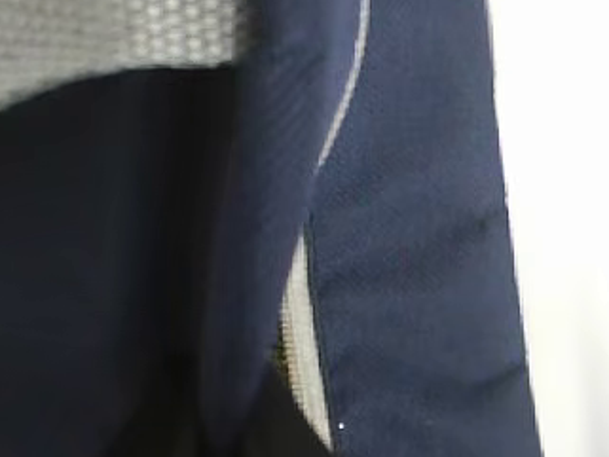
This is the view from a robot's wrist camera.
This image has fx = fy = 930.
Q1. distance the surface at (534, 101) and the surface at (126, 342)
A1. approx. 47 cm

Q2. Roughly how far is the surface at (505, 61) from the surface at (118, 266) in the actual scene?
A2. approx. 45 cm

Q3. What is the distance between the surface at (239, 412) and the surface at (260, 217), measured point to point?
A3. approx. 2 cm

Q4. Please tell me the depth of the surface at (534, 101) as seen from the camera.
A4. approx. 56 cm

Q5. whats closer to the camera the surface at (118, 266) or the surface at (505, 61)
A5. the surface at (118, 266)

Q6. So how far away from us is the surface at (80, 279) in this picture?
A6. approx. 12 cm

